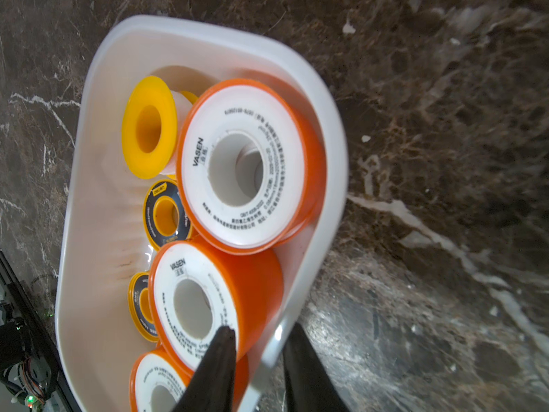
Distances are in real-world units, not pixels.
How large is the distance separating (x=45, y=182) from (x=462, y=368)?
471mm

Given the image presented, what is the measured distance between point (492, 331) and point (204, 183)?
14.9 cm

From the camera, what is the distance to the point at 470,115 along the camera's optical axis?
111 millimetres

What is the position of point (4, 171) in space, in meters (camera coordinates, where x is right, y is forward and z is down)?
(-0.484, 0.378, -0.058)

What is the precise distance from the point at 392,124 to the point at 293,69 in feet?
0.229

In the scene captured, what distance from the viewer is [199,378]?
0.064 m

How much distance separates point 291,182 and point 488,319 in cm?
11.1

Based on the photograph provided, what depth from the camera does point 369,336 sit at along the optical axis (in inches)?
5.37

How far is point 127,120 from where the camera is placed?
0.142 meters

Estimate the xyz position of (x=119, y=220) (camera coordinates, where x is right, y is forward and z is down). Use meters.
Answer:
(-0.124, 0.175, 0.011)

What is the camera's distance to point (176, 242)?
4.71 inches

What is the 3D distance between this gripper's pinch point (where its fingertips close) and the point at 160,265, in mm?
69

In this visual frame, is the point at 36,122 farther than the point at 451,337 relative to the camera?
Yes

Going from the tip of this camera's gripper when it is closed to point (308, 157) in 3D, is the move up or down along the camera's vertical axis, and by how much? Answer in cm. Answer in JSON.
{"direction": "up", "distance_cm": 6.7}

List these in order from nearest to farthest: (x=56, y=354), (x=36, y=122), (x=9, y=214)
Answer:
(x=36, y=122), (x=56, y=354), (x=9, y=214)

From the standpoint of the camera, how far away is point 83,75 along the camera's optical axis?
24.5cm

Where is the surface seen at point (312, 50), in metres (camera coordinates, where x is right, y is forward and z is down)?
(0.022, 0.138, -0.086)

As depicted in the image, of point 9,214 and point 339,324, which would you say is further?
point 9,214

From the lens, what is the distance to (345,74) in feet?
0.431

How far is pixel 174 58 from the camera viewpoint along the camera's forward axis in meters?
0.123

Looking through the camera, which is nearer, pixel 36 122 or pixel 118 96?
pixel 118 96

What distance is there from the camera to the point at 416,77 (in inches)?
4.65

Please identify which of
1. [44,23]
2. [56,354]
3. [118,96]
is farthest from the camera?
[56,354]

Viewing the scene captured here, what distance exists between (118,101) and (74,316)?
0.158 meters

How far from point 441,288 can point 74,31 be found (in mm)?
405

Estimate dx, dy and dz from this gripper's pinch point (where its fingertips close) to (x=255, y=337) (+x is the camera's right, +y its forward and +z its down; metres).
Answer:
(-0.003, 0.016, 0.009)

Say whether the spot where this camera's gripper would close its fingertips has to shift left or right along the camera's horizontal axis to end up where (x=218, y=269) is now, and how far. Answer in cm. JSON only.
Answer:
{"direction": "left", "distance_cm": 2.1}
